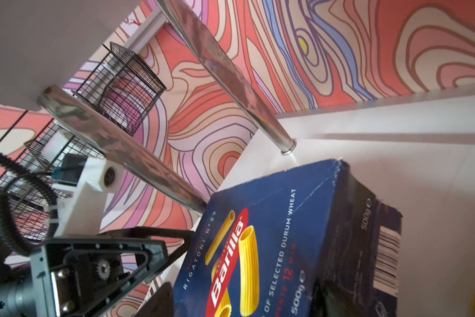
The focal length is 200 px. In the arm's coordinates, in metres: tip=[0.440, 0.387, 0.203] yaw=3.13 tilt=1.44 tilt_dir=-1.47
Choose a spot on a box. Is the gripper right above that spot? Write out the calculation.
Box: pixel (307, 227)
Where the gripper would land: (269, 308)
Error right in the image ≈ 0.035 m
Error up in the image ≈ 0.026 m
Image right, in the arm's axes = (cos(yaw), sin(yaw)) = (cos(3.13), sin(3.13)) = (-1.000, 0.012)
Image up, in the arm's axes = (-sin(yaw), cos(yaw)) = (-0.012, -1.000)
Move = error right * image right + error up * image up = 0.035 * (-1.000, 0.012) + 0.026 * (-0.012, -1.000) = (-0.035, -0.026) m
Goal = tip + move = (0.440, 0.387) + (-0.035, -0.026) = (0.405, 0.361) m
Distance to move = sqrt((-0.035)^2 + (-0.026)^2) = 0.044 m
Lined up (within 0.02 m)? 0.044 >= 0.02, so no
